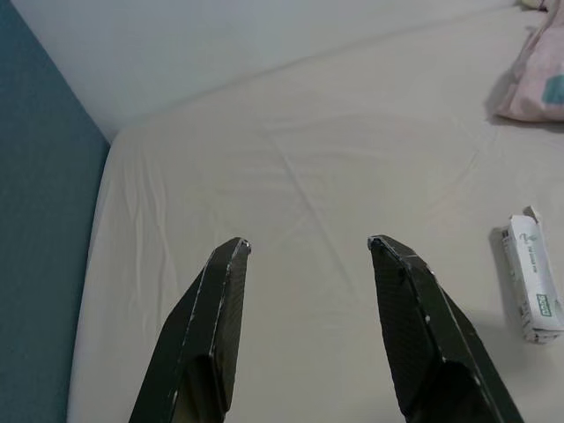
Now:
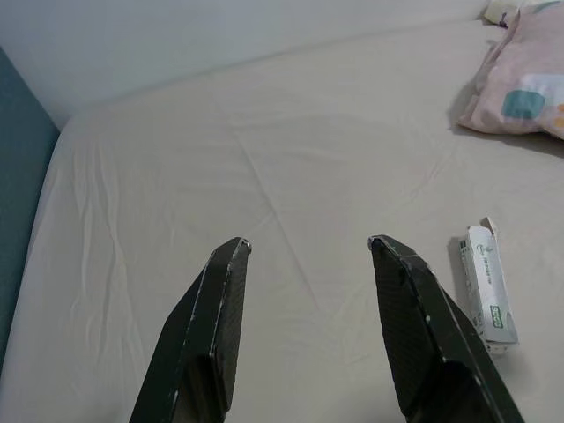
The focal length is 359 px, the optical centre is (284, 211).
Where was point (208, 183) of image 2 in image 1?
[248, 186]
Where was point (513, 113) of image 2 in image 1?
[555, 99]
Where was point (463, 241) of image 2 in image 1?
[505, 231]
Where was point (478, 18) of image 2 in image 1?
[516, 4]
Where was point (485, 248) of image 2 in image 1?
[528, 237]
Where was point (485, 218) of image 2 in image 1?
[528, 207]
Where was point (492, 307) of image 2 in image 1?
[538, 295]
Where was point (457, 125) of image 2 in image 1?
[495, 115]
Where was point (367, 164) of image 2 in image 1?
[403, 159]
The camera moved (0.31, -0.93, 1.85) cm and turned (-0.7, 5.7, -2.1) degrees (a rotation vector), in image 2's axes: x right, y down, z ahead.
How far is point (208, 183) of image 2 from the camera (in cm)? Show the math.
Same point in image 1: (248, 186)
Lens distortion: small
With the camera's turn undone = (248, 186) rotated by (0.7, -5.7, 2.1) degrees = (212, 179)
Shift in x = 212 - 208 = 4 px, too small to triangulate
Depth ≈ 60.0 cm
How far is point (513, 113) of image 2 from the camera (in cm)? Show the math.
Same point in image 1: (555, 99)
Lens distortion: small
With the camera's turn undone = (555, 99) rotated by (0.7, -5.7, 2.1) degrees = (507, 111)
Shift in x = 507 - 513 = -6 px, too small to triangulate
Depth ≈ 52.1 cm
